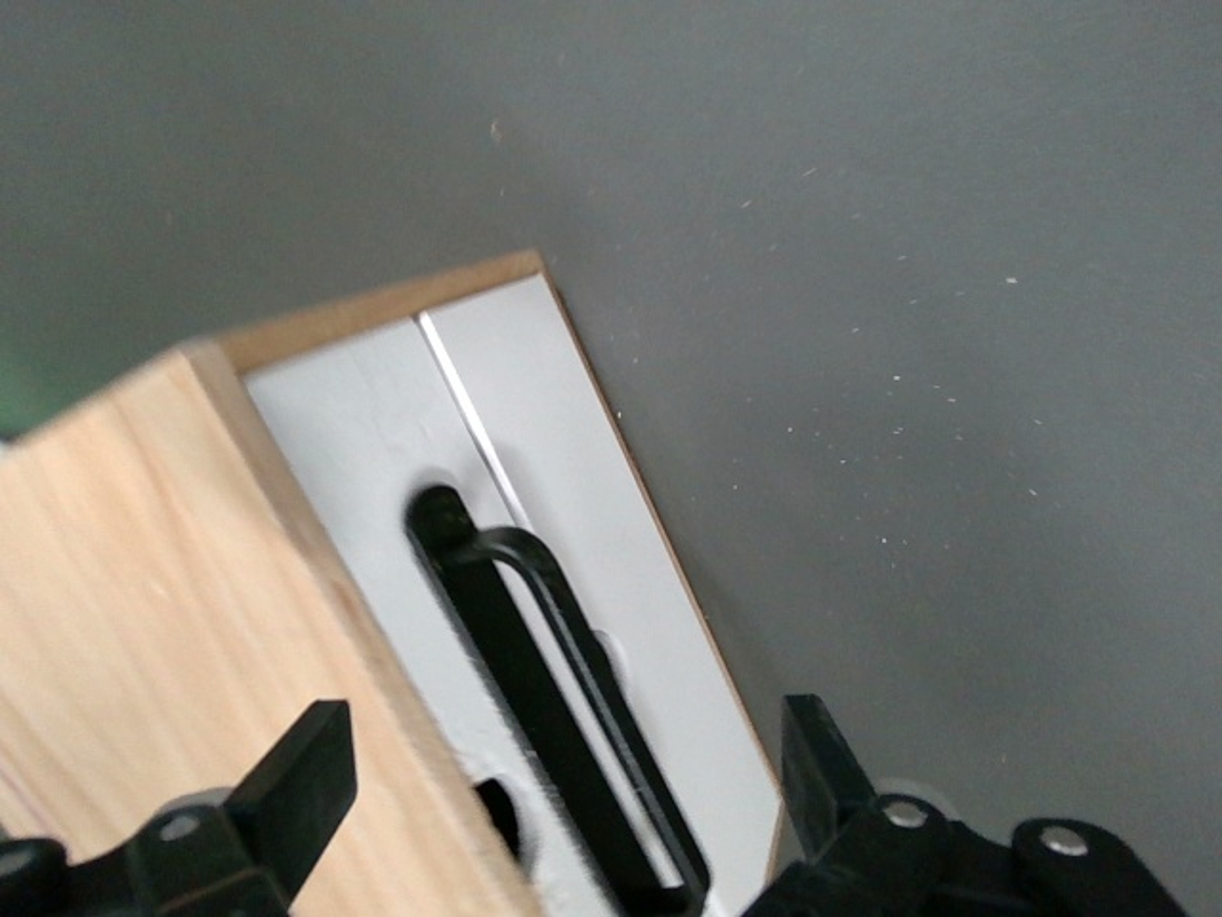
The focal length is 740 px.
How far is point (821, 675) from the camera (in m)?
0.400
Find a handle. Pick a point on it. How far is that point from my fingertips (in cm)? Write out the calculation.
Where the fingertips would meet: at (570, 746), depth ≈ 16.4 cm
Handle: at (461, 554), depth ≈ 23.8 cm
Forward = object depth - fingertip depth = 23.8 - 16.4 = 7.4 cm
Right of the fingertips ≈ -4.0 cm
Down from the fingertips ≈ -3.4 cm
Distance = sqrt(forward^2 + right^2 + down^2) = sqrt(7.4^2 + (-4.0)^2 + (-3.4)^2) = 9.1 cm
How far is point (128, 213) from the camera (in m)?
0.441
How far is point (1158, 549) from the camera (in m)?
0.321
